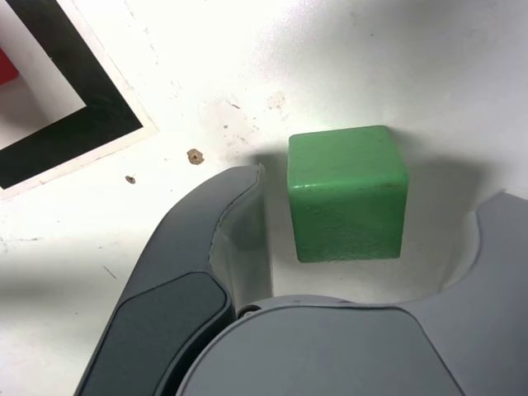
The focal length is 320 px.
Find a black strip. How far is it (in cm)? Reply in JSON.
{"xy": [107, 119], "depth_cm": 14.5}
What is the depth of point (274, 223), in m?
0.17
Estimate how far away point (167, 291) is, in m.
0.07
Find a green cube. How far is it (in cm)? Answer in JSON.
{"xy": [347, 173], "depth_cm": 10.8}
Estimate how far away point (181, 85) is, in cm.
13.3
